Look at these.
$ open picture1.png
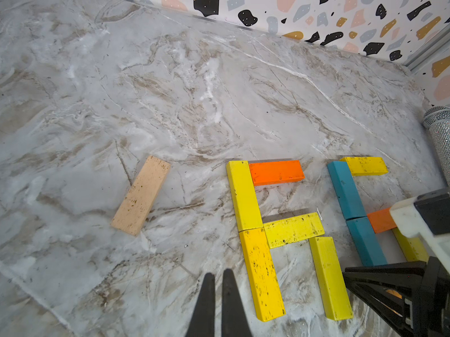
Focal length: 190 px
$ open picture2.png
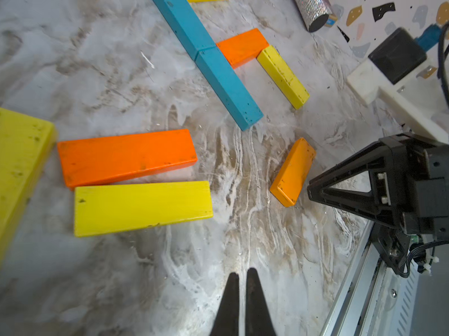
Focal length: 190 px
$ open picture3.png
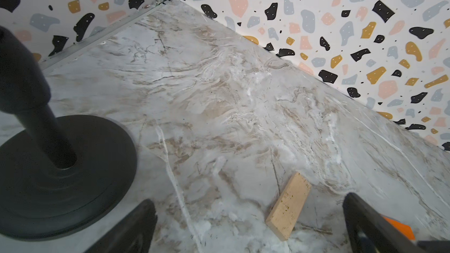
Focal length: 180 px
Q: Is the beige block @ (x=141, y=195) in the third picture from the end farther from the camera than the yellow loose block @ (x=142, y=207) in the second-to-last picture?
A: yes
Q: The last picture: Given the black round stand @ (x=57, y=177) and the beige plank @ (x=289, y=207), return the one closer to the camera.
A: the black round stand
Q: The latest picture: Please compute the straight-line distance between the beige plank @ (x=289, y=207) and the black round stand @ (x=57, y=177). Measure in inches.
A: 9.9 in
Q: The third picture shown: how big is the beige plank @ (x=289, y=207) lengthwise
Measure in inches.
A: 3.4 in
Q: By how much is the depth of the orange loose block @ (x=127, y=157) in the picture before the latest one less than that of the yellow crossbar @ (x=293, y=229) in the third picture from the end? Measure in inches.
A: 4.5 in
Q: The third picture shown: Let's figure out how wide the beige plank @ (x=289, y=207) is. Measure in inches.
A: 1.4 in
